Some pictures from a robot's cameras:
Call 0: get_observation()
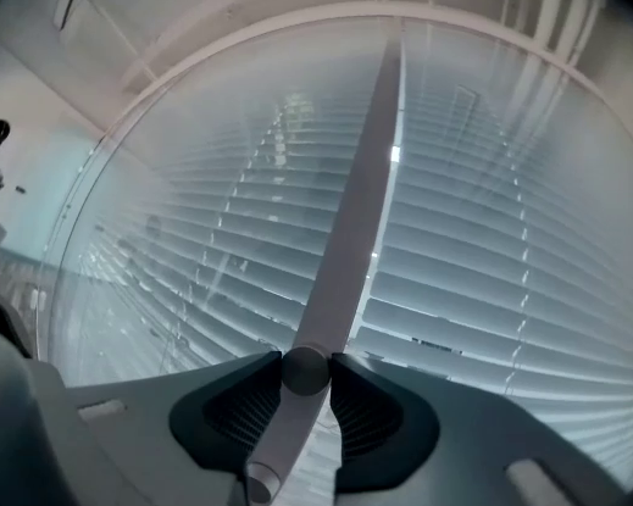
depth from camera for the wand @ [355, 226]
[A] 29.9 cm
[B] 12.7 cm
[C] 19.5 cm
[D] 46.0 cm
B

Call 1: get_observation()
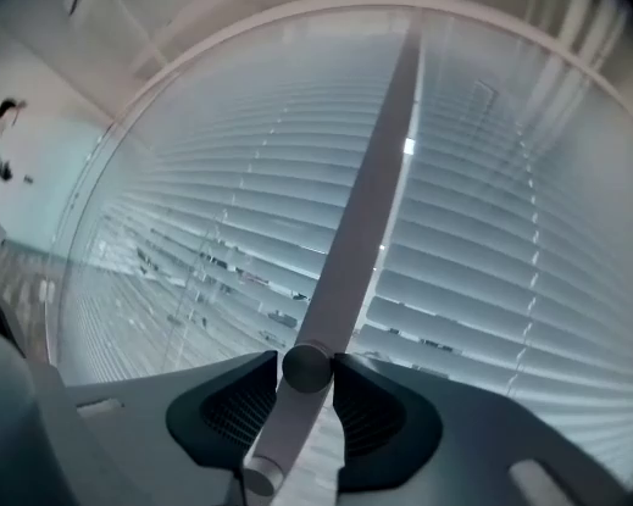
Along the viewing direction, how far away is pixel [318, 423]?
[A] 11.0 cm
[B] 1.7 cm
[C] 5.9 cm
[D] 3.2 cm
A

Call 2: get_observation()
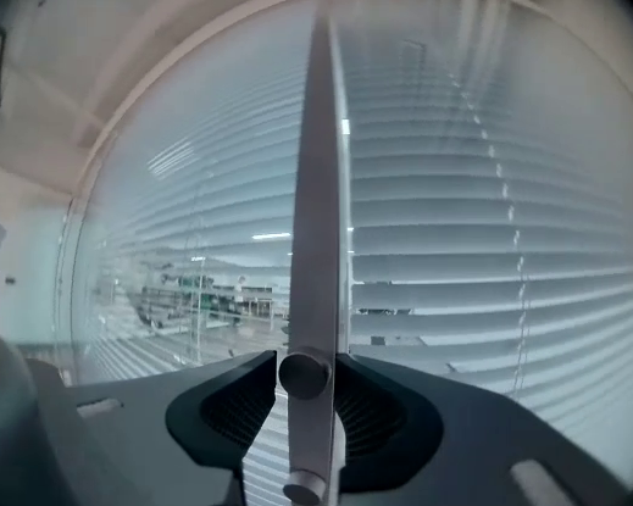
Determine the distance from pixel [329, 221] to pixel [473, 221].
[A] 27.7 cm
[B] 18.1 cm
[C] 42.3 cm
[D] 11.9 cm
D

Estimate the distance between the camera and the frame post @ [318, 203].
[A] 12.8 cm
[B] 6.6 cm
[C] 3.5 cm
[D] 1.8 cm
A

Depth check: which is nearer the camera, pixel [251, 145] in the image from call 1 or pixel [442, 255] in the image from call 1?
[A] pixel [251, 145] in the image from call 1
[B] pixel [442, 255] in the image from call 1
B

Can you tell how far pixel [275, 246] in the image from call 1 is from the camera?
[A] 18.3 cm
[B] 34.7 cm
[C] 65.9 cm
A

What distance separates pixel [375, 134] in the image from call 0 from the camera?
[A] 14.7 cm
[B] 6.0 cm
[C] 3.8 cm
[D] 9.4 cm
A

